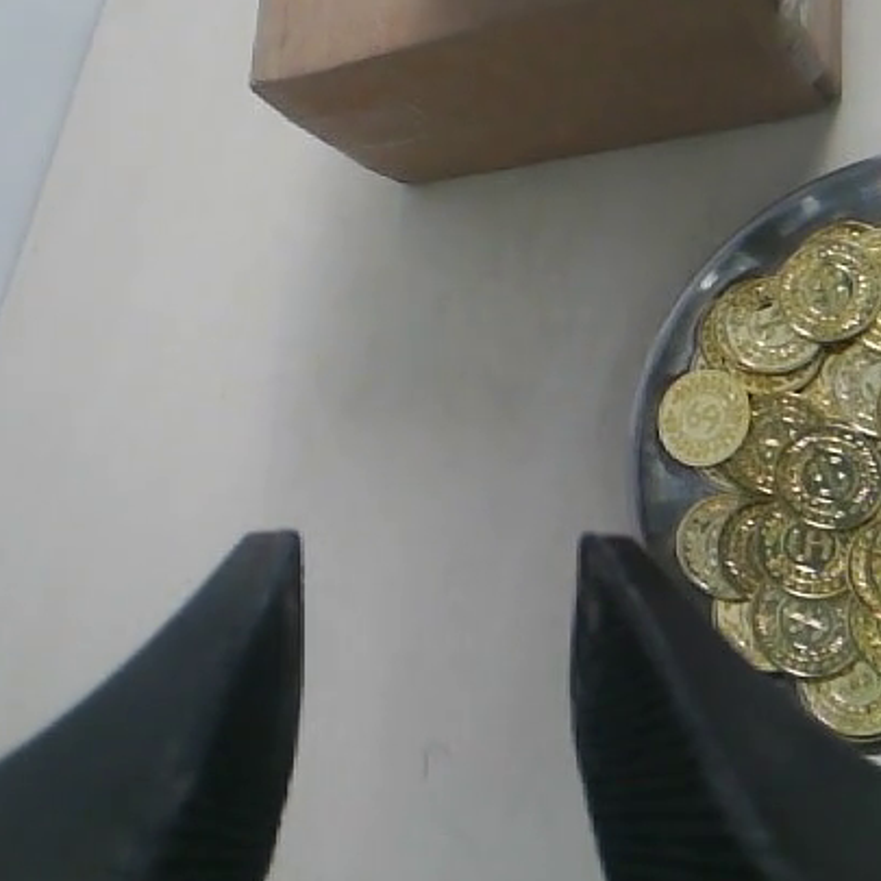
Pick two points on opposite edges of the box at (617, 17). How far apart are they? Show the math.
Physical size ≈ 21.3 cm
Edge pixels: (257, 17), (840, 17)
Size in pixels = 840 - 257 = 583 px
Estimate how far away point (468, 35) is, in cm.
35.4
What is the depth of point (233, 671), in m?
0.09
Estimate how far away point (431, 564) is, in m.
0.43
